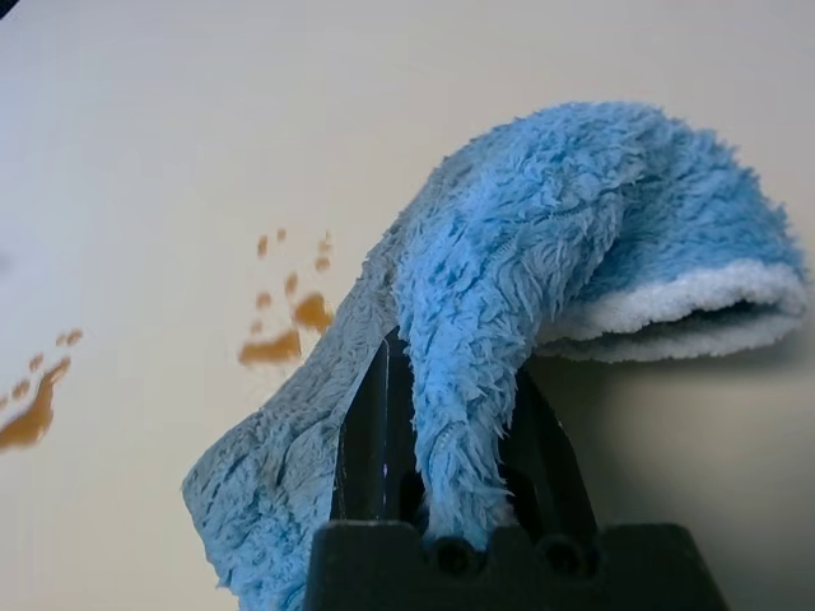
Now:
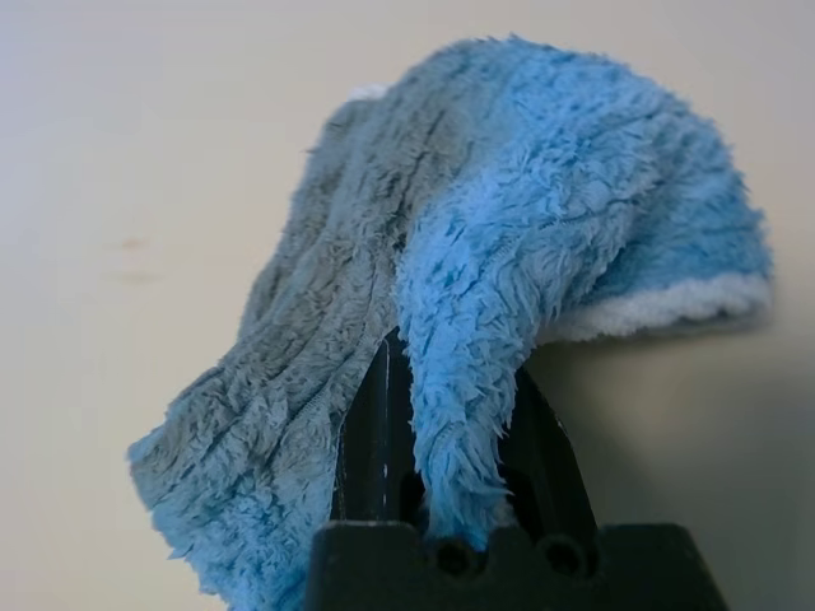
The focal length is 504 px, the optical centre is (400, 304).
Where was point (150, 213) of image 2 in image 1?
[244, 280]
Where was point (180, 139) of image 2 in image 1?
[264, 221]
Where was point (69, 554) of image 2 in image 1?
[189, 563]
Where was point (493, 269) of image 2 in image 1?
moved
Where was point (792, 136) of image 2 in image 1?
[780, 140]
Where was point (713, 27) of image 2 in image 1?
[697, 70]
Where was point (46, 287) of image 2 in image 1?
[161, 349]
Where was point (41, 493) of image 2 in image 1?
[163, 515]
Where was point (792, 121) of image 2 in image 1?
[777, 129]
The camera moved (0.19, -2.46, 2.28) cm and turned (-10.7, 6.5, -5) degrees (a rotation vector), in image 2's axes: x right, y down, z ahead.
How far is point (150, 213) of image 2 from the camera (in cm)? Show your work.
Same point in image 1: (244, 280)
Lens distortion: small
With the camera's turn undone = (244, 280) rotated by (10.7, -6.5, 5) degrees = (180, 163)
Shift in y = 163 - 213 = -50 px
Pixels from centre = 163 - 304 = -141 px
Depth = (focal length * move down - pixels from centre * move ahead) / shift = (504 * (-2.46) - (-141) * 2.28) / (-50) = (-1239.84 - (-321.48)) / (-50) = -918.36 / (-50) = 18.4 cm
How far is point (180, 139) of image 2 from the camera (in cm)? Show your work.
Same point in image 1: (264, 221)
Lens distortion: small
With the camera's turn undone = (264, 221) rotated by (10.7, -6.5, 5) degrees = (204, 99)
Shift in y = 99 - 139 = -40 px
Pixels from centre = 99 - 304 = -205 px
Depth = (focal length * move down - pixels from centre * move ahead) / shift = (504 * (-2.46) - (-205) * 2.28) / (-40) = (-1239.84 - (-467.4)) / (-40) = -772.44 / (-40) = 19.3 cm
